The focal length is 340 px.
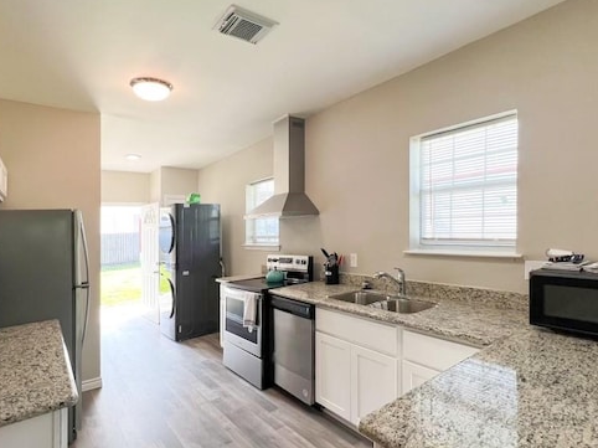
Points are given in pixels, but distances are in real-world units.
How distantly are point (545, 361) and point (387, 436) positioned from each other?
0.82 m

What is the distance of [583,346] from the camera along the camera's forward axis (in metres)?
1.37

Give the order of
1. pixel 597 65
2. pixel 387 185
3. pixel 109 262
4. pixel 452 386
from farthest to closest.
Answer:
pixel 109 262 → pixel 387 185 → pixel 597 65 → pixel 452 386

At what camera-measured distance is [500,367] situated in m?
1.16

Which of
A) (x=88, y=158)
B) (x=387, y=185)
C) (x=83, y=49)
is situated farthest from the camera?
(x=88, y=158)

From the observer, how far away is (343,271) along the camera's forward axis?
3.16 m

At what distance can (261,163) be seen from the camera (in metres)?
4.57

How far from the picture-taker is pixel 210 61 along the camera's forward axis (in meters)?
2.49

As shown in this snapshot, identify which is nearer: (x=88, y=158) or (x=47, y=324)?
(x=47, y=324)

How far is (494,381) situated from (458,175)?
1.73 meters

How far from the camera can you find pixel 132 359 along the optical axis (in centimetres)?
380

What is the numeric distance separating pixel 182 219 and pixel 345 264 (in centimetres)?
254

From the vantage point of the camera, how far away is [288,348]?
2.76 meters

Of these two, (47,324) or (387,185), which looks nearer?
(47,324)

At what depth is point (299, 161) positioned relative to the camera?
362 centimetres

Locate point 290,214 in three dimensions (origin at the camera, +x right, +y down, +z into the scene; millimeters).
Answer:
(-80, -83, 3372)

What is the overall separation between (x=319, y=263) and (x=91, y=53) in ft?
8.11

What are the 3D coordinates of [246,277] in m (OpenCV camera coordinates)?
(-0.63, 0.65, 4.00)

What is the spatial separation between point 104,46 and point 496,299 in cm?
295

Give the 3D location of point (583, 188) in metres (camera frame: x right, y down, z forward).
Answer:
(1.50, -0.18, 1.80)

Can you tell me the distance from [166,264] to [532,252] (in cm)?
441

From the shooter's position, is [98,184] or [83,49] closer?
[83,49]

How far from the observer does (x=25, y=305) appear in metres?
2.21
